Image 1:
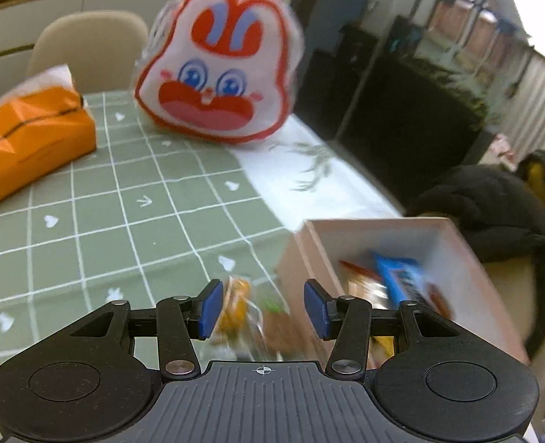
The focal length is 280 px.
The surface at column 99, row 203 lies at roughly 229 millimetres from the camera.
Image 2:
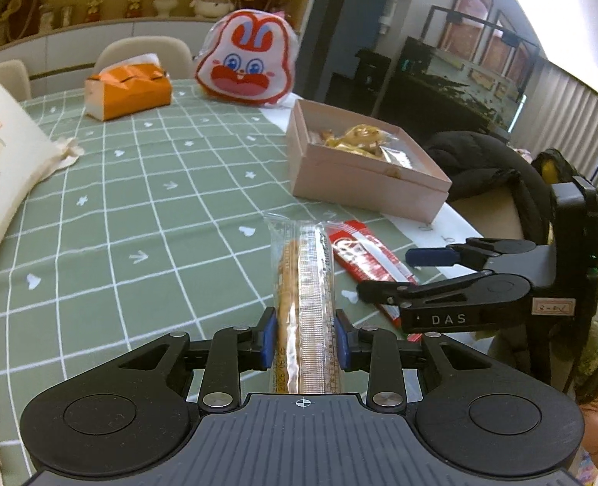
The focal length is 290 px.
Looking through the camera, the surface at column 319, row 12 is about 2032 millimetres away.
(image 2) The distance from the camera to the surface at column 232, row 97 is 518 millimetres.
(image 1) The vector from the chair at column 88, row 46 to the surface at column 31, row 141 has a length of 581 millimetres.
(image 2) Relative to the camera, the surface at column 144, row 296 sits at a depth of 176 millimetres.
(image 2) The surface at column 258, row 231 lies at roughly 256 millimetres from the camera.
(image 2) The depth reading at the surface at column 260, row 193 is 304 millimetres.
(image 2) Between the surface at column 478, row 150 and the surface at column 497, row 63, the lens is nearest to the surface at column 478, row 150.
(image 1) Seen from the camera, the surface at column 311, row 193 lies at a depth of 334 millimetres.
